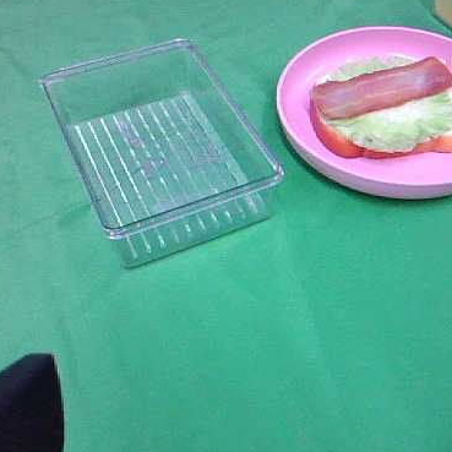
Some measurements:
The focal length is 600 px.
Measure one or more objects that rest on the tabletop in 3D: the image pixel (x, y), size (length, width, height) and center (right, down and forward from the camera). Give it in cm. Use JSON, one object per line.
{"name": "clear plastic container", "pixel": [168, 162], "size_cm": [19.3, 13.1, 5.1], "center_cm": [-5.3, -6.6, 49.1]}

